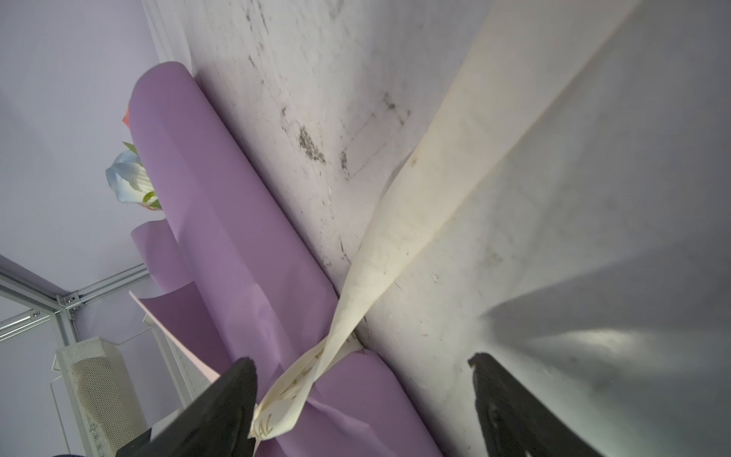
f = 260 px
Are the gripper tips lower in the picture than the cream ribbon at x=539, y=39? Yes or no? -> yes
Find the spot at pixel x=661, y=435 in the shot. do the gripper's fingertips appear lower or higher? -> higher
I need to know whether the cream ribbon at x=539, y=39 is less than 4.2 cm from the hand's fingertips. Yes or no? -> no
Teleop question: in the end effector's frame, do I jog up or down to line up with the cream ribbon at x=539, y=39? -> up
